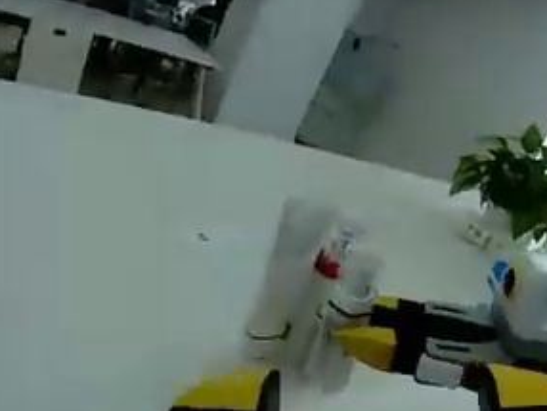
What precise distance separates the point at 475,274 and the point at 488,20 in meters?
2.498

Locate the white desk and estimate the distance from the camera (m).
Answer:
[69,237], 0.464 m

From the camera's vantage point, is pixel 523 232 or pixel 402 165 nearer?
pixel 523 232

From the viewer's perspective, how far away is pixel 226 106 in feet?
9.198

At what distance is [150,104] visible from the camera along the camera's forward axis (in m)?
3.055

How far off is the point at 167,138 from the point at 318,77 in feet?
7.437

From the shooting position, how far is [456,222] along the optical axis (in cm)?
115.2

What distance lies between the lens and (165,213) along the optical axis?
612mm

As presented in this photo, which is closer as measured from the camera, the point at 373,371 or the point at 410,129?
the point at 373,371

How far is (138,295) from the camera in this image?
43.1cm

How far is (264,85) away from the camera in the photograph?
281.6 centimetres

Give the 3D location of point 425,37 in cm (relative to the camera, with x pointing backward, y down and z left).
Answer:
(-292.1, -138.3, -118.9)

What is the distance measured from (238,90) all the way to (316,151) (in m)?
1.645

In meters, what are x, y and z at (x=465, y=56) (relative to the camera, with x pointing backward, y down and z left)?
(-2.606, -1.120, -1.386)

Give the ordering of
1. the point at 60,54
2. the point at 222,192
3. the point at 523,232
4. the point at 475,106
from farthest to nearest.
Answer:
the point at 475,106 → the point at 60,54 → the point at 523,232 → the point at 222,192

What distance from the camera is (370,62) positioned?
11.030ft

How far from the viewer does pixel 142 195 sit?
62.9cm

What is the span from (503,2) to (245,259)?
291.8cm
